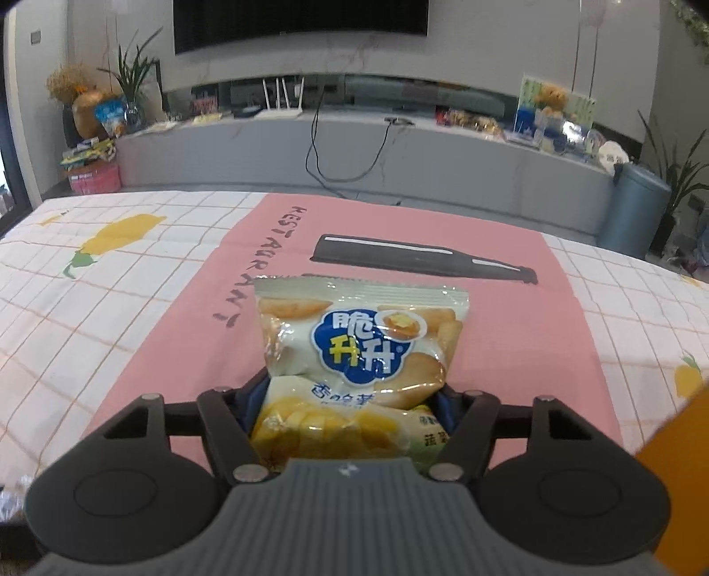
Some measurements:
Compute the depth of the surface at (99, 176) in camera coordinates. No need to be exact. 133 centimetres
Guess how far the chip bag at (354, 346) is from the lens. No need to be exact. 11 centimetres
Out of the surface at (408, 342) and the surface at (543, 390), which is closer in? the surface at (408, 342)
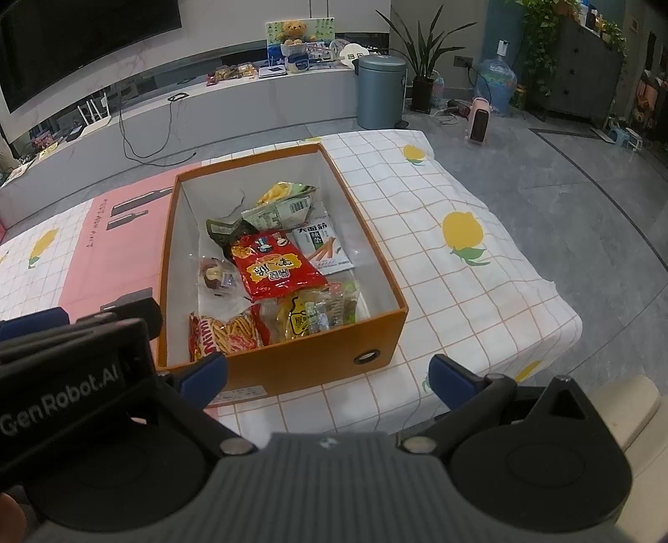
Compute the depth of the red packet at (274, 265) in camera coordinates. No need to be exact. 35 centimetres
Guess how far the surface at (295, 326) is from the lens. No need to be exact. 33 centimetres
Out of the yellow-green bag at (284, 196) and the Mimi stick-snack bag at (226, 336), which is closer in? the Mimi stick-snack bag
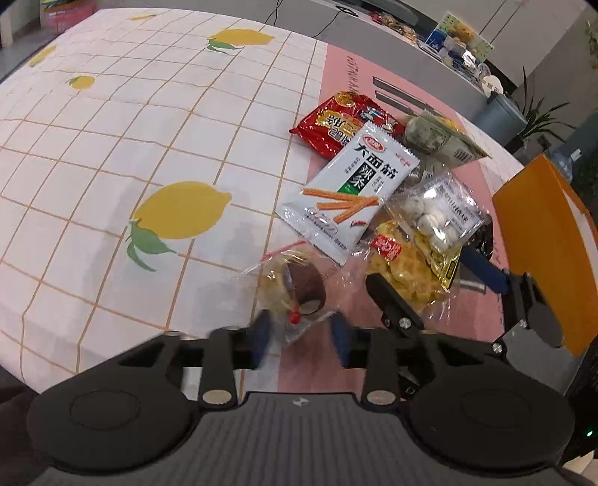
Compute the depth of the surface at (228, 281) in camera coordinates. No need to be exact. 17 centimetres
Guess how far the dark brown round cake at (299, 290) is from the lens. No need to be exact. 14 centimetres
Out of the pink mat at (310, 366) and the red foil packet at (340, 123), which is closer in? the pink mat
